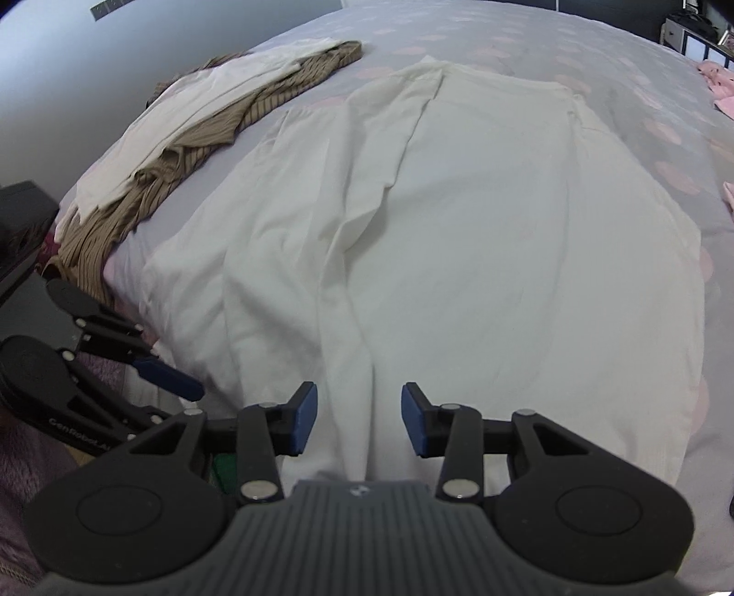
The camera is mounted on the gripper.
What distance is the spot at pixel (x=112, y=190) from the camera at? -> roughly 458 mm
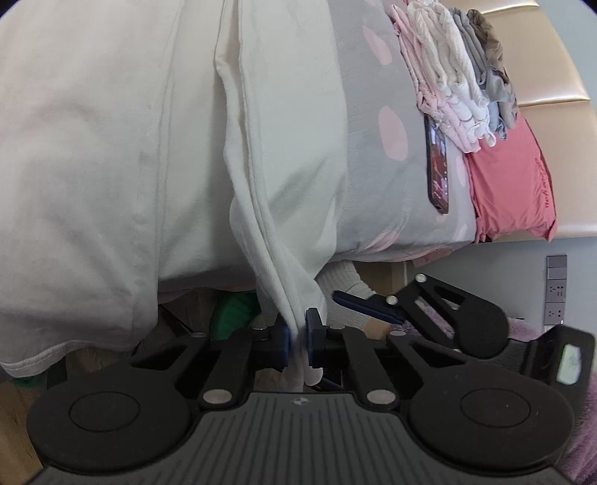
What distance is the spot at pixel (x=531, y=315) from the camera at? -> roughly 752 mm
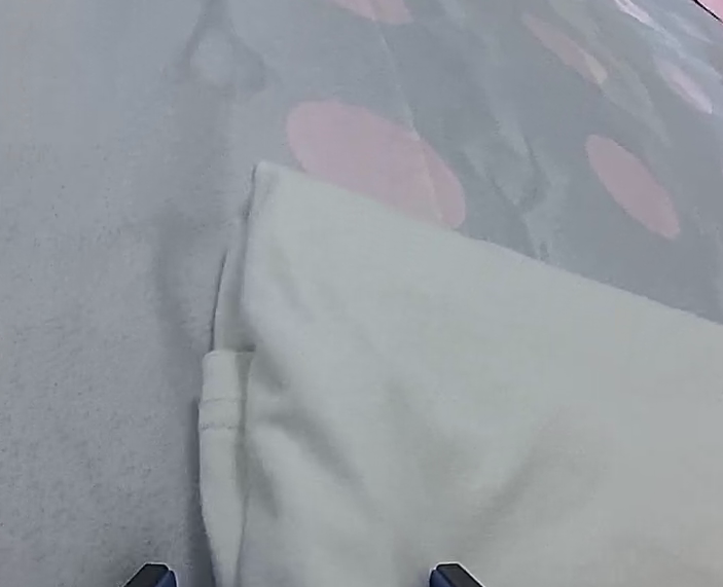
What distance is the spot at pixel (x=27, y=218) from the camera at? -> roughly 191 mm
